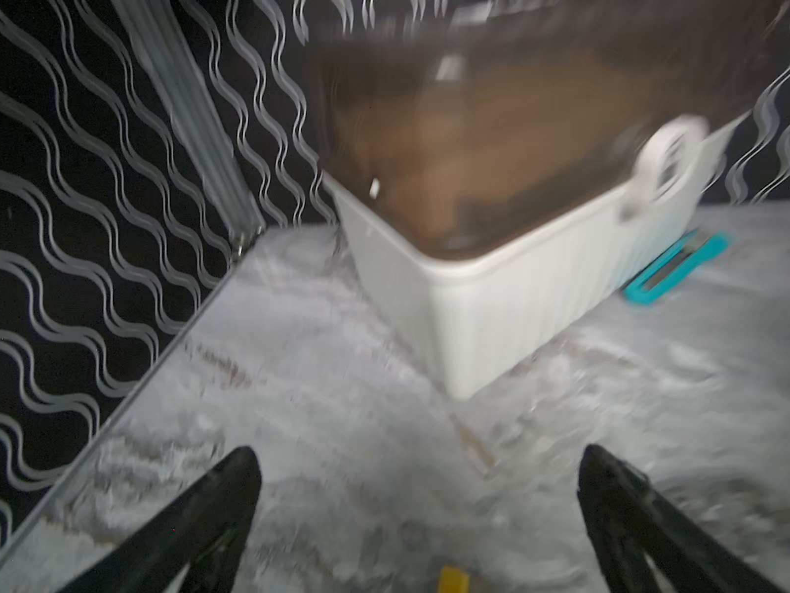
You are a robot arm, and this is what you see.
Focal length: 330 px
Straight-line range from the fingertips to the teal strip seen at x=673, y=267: 34.0 centimeters.
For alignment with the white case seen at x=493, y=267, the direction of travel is right.
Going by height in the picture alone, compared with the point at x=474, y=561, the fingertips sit higher.
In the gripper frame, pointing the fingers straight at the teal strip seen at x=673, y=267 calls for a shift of 24.6 centimeters right and 4.7 centimeters down.
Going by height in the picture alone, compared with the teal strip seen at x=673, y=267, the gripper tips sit lower.
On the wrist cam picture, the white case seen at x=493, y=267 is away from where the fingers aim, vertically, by 1.8 centimeters up.
